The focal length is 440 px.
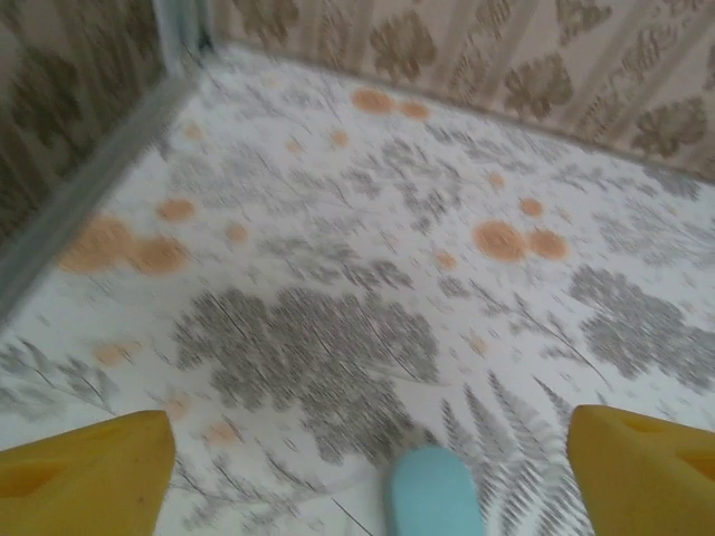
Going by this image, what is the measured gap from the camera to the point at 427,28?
16.29 inches

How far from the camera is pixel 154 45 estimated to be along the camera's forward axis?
1.388 ft

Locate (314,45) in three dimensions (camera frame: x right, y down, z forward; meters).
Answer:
(-0.049, -0.232, 0.449)

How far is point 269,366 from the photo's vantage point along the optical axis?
246mm

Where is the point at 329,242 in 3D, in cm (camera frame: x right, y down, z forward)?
(-2.3, -1.8, 30.4)

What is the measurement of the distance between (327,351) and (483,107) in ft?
1.102

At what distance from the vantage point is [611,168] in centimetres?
41.7

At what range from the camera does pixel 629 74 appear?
1.333ft

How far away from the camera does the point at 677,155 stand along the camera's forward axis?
457 mm

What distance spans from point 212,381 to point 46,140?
9.38 inches

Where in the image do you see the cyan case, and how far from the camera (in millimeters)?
[434,495], 200 millimeters

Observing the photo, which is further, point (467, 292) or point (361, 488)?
point (467, 292)

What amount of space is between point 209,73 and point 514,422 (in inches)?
14.82

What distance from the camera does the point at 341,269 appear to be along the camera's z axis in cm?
29.3

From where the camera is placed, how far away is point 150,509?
0.266 feet

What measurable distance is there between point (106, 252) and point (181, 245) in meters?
0.044

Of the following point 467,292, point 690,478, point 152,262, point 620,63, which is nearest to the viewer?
point 690,478

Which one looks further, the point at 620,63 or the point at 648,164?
the point at 648,164
